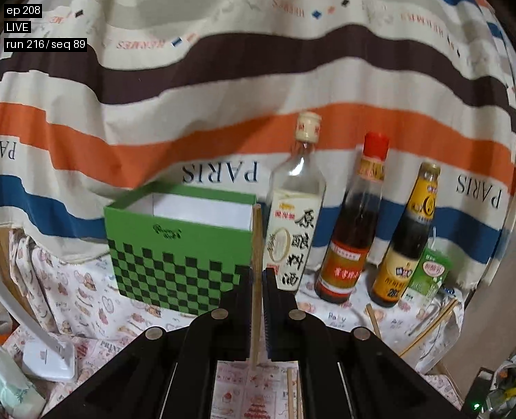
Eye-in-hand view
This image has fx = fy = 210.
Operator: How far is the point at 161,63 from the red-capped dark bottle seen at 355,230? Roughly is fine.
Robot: about 36cm
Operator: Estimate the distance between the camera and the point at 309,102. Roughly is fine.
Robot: about 27cm
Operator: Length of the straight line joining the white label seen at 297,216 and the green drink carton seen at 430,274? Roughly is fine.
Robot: about 29cm
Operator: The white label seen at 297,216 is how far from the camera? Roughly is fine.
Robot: about 25cm
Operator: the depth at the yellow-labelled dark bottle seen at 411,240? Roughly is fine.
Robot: about 26cm
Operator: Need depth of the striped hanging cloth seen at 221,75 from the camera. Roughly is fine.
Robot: about 21cm
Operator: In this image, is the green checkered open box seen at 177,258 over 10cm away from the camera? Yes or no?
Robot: yes
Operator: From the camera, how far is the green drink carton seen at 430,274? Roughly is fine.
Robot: about 28cm
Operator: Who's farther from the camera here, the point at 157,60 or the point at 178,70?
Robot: the point at 157,60
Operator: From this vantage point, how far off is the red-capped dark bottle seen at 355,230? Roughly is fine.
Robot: about 26cm
